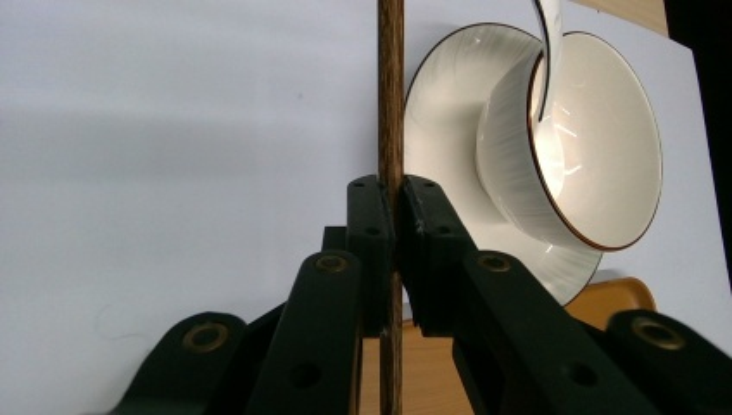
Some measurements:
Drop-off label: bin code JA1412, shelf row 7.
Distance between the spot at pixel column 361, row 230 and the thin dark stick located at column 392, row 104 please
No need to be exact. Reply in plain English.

A straight line from the spot at pixel column 361, row 230 to the thin dark stick located at column 392, row 104 would be 36 mm long.

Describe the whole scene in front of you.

My black gripper fingers are closed around a thin brown stick over a white surface. To the right, a white bowl with a spoon in it rests on a white plate, both with dark rims. An orange-brown tray-like object is partly visible behind my fingers.

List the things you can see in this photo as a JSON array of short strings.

["black gripper fingers", "thin brown stick", "white bowl with a dark rim", "white plate", "white spoon", "orange-brown tray", "white table surface"]

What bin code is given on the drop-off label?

The bin code is JA1412.

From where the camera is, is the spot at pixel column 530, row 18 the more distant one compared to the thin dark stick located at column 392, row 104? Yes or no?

Yes

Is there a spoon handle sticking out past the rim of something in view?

Yes, a pale handle with a dark edge sticks out past the rim.

